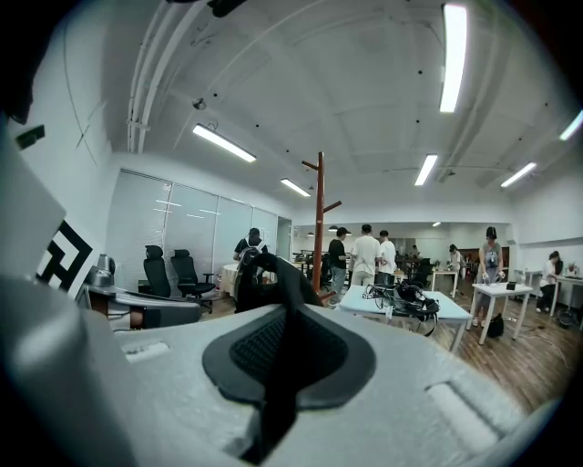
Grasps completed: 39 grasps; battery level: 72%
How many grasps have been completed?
39 grasps have been completed.
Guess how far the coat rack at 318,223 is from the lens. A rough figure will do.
2 feet
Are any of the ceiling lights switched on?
Yes, several long ceiling lights are glowing.
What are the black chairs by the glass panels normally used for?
Sitting at a desk.
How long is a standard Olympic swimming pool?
A standard Olympic swimming pool is 50 metres long.
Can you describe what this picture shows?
A wide-angle view of a large white room with a wooden floor, where several people stand around or work near white tables, with a black gripper part close to the camera.
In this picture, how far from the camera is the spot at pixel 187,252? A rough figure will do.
8 feet
